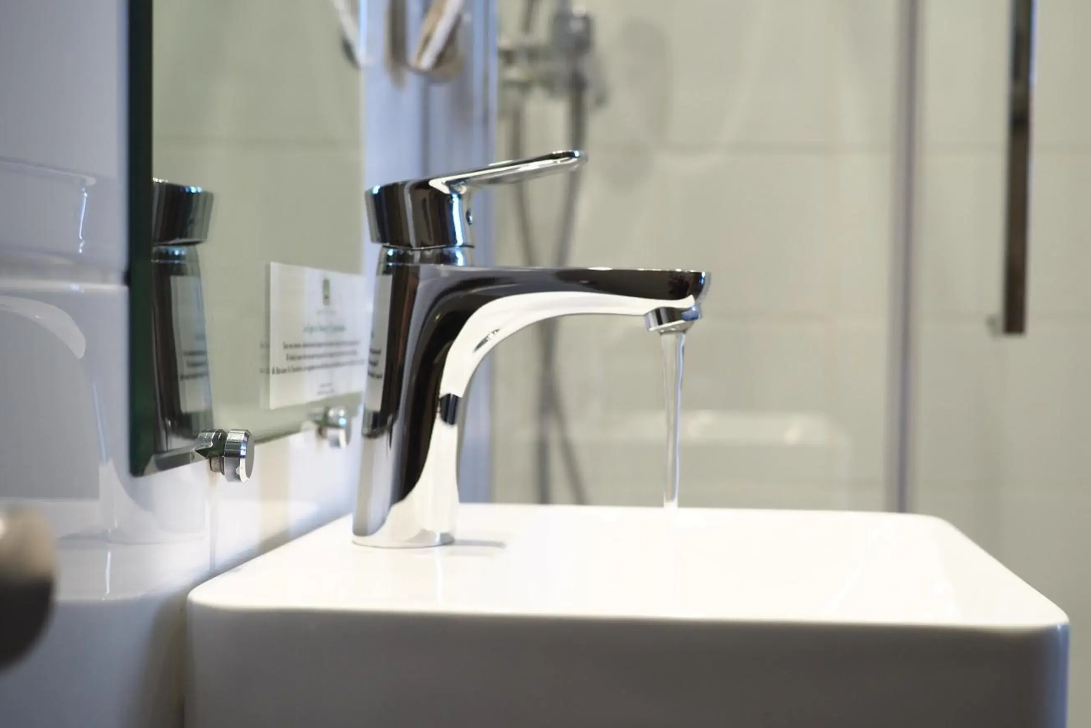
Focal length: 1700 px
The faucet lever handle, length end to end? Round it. about 0.09m
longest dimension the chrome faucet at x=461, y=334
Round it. about 0.18m
